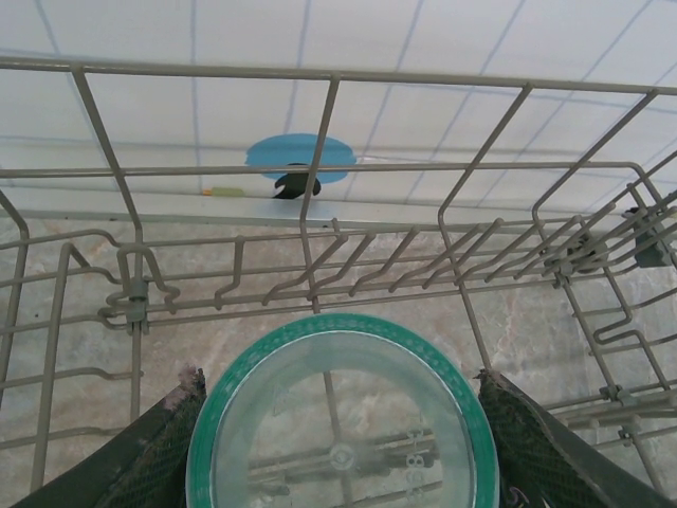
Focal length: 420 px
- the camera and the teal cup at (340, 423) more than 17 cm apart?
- no
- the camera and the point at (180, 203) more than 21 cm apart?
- yes
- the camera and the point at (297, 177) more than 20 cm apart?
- yes
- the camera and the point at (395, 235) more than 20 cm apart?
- yes
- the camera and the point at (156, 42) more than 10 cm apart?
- yes
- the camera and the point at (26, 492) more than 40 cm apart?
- no
